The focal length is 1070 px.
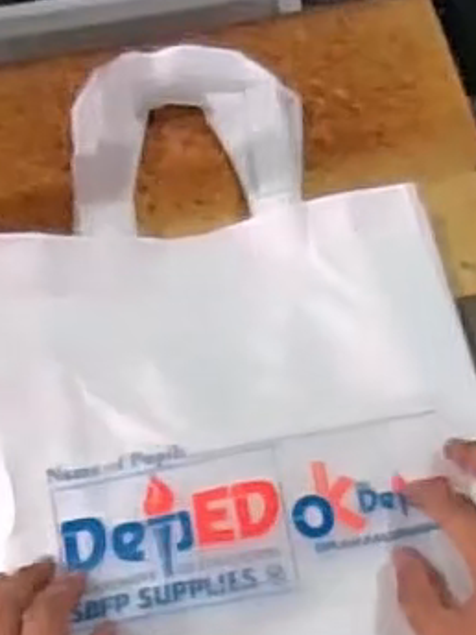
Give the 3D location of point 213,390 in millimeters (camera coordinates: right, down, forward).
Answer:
(-15, 43, 634)

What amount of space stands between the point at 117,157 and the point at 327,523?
0.977ft

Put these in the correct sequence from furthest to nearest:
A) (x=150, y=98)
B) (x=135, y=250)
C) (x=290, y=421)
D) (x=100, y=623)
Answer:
(x=150, y=98), (x=135, y=250), (x=290, y=421), (x=100, y=623)

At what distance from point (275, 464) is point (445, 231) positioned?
0.686 ft

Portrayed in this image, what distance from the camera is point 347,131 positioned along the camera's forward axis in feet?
2.468

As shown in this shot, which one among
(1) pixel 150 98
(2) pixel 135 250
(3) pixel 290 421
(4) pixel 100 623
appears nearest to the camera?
(4) pixel 100 623

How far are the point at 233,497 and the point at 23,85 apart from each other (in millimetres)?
387

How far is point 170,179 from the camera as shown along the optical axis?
2.485 ft

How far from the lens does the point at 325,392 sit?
627 mm

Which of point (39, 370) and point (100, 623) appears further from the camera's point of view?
point (39, 370)

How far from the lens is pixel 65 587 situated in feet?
1.877

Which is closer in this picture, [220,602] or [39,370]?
[220,602]

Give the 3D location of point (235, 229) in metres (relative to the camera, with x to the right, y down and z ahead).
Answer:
(-0.001, -0.055, 0.693)

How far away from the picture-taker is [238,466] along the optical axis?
2.000ft

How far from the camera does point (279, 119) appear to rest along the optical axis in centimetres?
75.0

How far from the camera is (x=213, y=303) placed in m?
0.662

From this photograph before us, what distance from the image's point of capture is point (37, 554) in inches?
23.65

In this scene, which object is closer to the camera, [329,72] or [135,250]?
[135,250]

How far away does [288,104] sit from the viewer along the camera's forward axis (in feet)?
2.481

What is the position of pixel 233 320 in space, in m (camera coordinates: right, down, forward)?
(-0.003, 0.002, 0.655)

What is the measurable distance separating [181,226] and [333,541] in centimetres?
25.4

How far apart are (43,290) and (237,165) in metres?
0.167

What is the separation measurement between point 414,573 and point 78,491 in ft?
0.642
